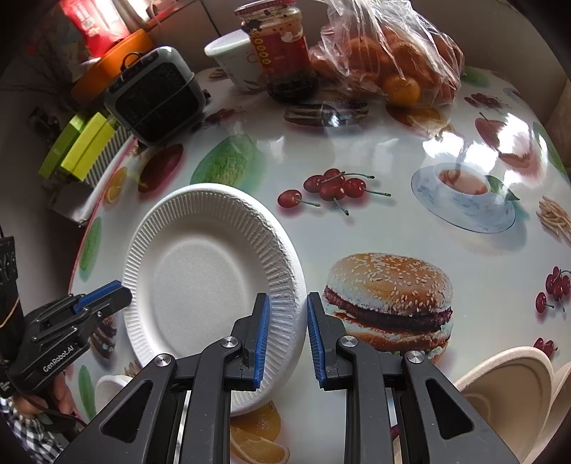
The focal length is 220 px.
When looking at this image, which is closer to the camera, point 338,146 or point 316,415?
point 316,415

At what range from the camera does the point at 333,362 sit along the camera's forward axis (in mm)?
72

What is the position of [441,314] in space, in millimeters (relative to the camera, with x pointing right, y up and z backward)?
(102, -47, -111)

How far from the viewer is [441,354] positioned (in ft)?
0.333

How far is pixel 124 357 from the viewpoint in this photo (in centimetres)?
16.3

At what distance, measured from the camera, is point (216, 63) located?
0.374 metres

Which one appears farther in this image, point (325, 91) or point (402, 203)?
point (325, 91)

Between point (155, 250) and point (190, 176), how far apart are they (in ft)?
0.315

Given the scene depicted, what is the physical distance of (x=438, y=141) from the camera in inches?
6.14

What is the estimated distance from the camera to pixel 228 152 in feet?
0.706

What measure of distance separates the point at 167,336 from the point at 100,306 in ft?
0.209

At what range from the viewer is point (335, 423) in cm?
10.4

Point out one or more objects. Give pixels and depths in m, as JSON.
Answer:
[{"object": "round worktop", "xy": [410, 150], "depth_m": 0.160}]

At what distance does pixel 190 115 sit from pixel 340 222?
0.855ft

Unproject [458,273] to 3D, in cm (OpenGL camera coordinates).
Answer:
(12.0, -2.1, -11.6)

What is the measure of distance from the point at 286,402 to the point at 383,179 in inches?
7.00

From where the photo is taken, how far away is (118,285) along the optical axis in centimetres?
16.1

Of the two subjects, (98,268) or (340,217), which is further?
(98,268)
